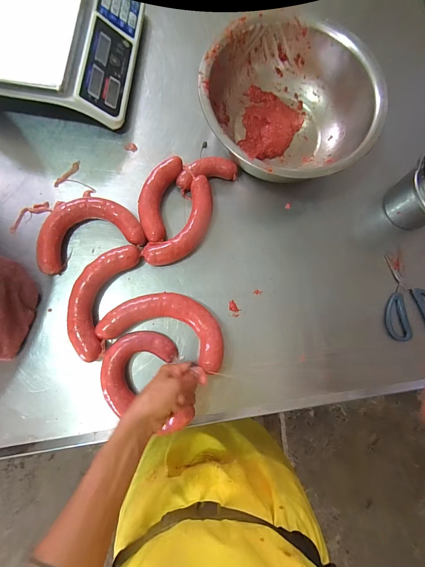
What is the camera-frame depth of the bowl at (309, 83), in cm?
55.8
